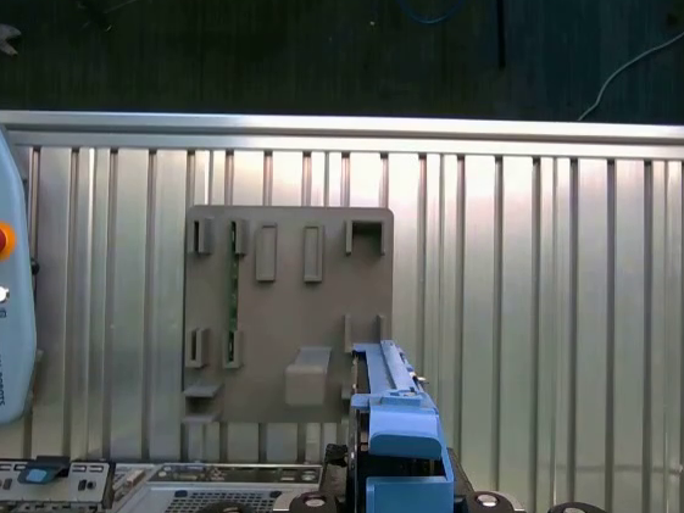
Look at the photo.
What's the depth of the grey holder at (289,318) in this frame?
[A] 85.8 centimeters
[B] 48.2 centimeters
Answer: B
What's the depth of the disk at (385,391) in this frame?
[A] 7.6 centimeters
[B] 23.7 centimeters
[C] 13.5 centimeters
Answer: C
What's the depth of the surface at (153,260) in this frame?
[A] 49.7 centimeters
[B] 103.6 centimeters
Answer: A
